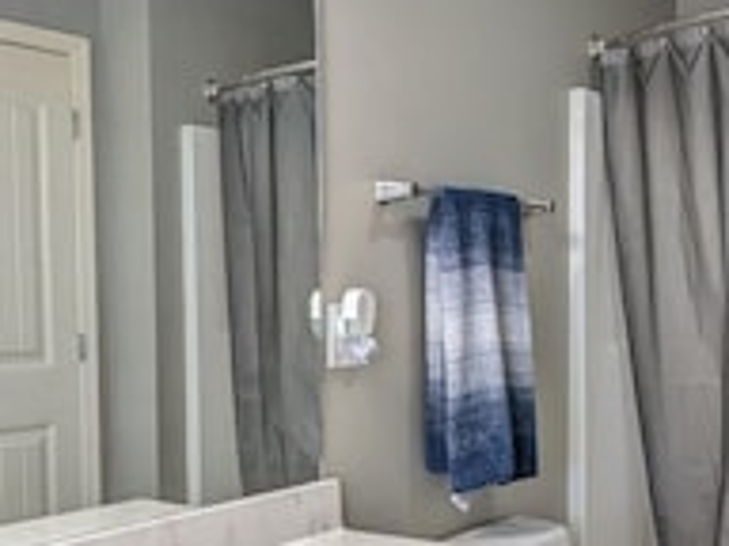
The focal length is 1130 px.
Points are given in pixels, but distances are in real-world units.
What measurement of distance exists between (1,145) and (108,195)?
0.19m

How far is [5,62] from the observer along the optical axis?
177 centimetres

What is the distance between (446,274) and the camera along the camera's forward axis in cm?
245

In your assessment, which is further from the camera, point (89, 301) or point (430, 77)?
point (430, 77)

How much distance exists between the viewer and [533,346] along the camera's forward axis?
2.84 m

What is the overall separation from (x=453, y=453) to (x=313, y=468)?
1.15 ft

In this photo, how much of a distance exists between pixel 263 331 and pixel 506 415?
0.67m

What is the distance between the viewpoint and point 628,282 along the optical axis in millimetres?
3140

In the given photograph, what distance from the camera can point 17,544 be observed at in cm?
172

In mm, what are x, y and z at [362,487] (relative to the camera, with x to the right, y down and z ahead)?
(4, 452, 2344)

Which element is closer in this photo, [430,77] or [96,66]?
[96,66]

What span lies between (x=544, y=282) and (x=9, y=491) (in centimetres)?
164

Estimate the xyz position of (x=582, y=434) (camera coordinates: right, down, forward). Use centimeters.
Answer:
(61, 45, 303)

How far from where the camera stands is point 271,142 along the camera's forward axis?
2.17m

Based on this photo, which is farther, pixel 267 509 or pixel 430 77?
pixel 430 77

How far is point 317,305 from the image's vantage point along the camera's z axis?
2239 mm

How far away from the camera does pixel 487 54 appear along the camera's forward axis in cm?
275

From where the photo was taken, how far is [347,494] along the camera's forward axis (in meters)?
2.31

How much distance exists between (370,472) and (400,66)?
34.4 inches

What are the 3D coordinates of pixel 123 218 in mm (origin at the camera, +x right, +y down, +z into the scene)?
(-382, -84, 1896)

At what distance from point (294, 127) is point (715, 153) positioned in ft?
4.39
